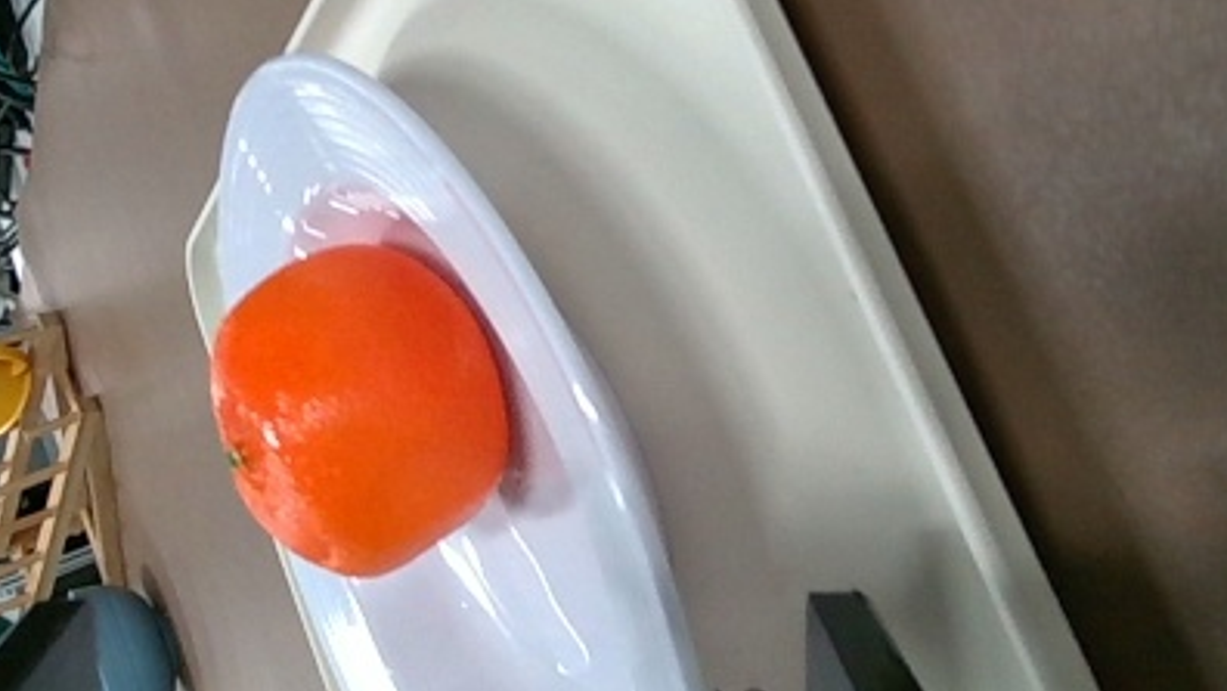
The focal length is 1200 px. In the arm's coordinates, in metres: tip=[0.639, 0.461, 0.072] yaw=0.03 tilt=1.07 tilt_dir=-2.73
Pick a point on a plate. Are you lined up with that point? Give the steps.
Plate: pixel (515, 673)
Going straight down, the gripper lands at: (812, 448)
Gap right in the picture: about -0.084 m
Gap up in the picture: about -0.127 m
Picture right, in the arm's axes = (cos(yaw), sin(yaw)) = (cos(0.03), sin(0.03)) = (1.000, 0.030)
Picture up, in the arm's axes = (-sin(yaw), cos(yaw)) = (-0.030, 1.000)
Move = gap right * picture right + gap up * picture up = -0.084 * (1.000, 0.030) + (-0.127) * (-0.030, 1.000) = (-0.080, -0.130) m
Target = tip + move = (0.639, 0.461) + (-0.080, -0.130) = (0.559, 0.331) m
Length of the move = sqrt((-0.080)^2 + (-0.130)^2) = 0.153 m
Lined up (within 0.02 m)? 0.153 >= 0.02, so no
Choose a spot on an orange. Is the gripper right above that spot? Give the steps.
Orange: pixel (357, 395)
Going straight down, the gripper lands at: (812, 448)
Gap right in the picture: about -0.086 m
Gap up in the picture: about -0.025 m (measured in the arm's xy plane; from this camera angle, the point appears above the landing spot)
Picture right, in the arm's axes = (cos(yaw), sin(yaw)) = (cos(0.03), sin(0.03)) = (1.000, 0.030)
Picture up, in the arm's axes = (-sin(yaw), cos(yaw)) = (-0.030, 1.000)
Move = gap right * picture right + gap up * picture up = -0.086 * (1.000, 0.030) + (-0.025) * (-0.030, 1.000) = (-0.085, -0.028) m
Target = tip + move = (0.639, 0.461) + (-0.085, -0.028) = (0.554, 0.433) m
Length of the move = sqrt((-0.085)^2 + (-0.028)^2) = 0.089 m
Lined up (within 0.02 m)? 0.089 >= 0.02, so no
